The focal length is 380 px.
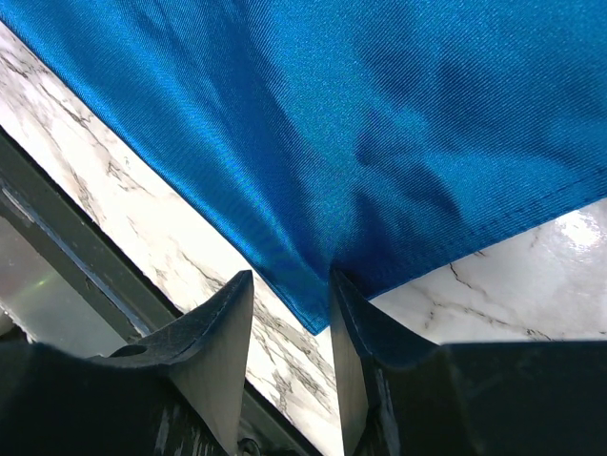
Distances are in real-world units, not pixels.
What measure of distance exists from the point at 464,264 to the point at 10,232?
42.0 centimetres

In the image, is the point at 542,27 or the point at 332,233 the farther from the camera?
the point at 332,233

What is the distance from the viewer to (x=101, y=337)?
40.3 cm

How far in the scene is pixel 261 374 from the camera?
0.802 ft

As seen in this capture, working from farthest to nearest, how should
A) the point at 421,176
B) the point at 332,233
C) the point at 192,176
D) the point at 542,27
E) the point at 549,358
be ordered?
1. the point at 192,176
2. the point at 332,233
3. the point at 421,176
4. the point at 542,27
5. the point at 549,358

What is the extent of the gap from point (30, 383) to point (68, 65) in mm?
159

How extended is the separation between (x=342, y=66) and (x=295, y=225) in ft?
0.196

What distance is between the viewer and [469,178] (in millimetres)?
96

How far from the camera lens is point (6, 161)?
0.277 metres

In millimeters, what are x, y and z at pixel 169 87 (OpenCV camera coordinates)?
(-47, -50, 132)

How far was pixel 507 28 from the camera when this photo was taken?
76 millimetres

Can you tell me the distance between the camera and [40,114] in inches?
8.22

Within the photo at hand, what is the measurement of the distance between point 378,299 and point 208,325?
7.7 centimetres

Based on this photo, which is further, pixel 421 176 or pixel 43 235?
pixel 43 235

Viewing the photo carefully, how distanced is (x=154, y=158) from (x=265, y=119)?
6.3 cm

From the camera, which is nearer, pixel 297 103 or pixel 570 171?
pixel 570 171

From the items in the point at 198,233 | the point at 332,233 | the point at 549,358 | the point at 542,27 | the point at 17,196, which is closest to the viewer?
the point at 549,358

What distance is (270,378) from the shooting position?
241mm

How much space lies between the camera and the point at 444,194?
10.1cm

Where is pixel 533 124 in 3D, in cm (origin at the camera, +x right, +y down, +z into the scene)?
(5.1, -2.3, 8.2)

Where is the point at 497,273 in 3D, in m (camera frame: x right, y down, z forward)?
(0.059, 0.014, 0.112)

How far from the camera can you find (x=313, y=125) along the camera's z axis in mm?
112

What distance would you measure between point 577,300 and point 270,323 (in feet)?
0.462
